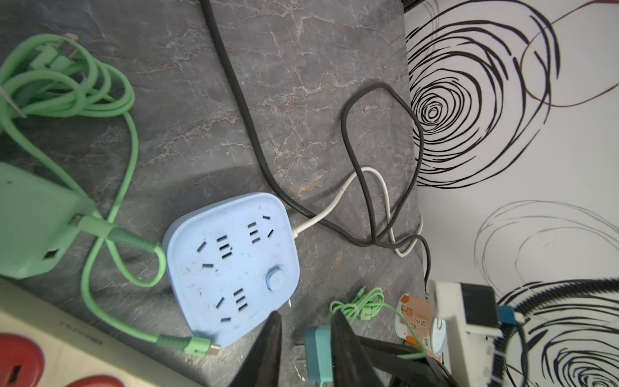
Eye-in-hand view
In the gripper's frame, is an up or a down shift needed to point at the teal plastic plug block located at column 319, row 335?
down
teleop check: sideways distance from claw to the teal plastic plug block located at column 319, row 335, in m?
0.012m to the right
